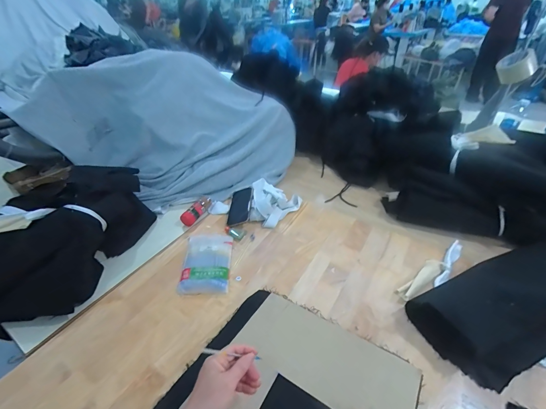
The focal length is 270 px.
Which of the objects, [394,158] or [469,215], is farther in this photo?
[394,158]

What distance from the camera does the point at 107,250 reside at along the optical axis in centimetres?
69.9

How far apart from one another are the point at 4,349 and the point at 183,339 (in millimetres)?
1348

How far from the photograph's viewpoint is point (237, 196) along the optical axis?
33.11 inches

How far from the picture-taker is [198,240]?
730 mm

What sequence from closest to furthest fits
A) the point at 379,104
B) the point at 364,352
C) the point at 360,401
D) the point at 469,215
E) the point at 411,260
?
the point at 360,401 → the point at 364,352 → the point at 411,260 → the point at 469,215 → the point at 379,104

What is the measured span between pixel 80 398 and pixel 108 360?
64 mm

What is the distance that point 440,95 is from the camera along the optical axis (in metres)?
2.203

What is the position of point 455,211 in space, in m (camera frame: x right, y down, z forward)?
(0.502, 0.019, 0.750)

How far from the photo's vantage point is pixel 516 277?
554 millimetres

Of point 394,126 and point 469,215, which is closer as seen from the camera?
point 469,215

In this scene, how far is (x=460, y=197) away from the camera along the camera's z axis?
0.732 m

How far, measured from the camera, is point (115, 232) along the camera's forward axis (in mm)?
691

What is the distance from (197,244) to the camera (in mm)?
719

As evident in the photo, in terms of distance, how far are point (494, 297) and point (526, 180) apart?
0.349m

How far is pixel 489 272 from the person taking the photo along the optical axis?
22.38 inches

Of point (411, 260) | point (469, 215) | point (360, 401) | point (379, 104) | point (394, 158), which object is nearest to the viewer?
point (360, 401)

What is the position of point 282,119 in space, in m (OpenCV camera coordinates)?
(0.036, -0.309, 0.997)

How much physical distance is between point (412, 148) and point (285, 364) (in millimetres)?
746

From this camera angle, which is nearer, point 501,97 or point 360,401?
point 360,401

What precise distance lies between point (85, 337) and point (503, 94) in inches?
58.45

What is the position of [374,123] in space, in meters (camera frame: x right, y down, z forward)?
(0.381, -0.306, 1.024)

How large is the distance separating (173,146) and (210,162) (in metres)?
0.127
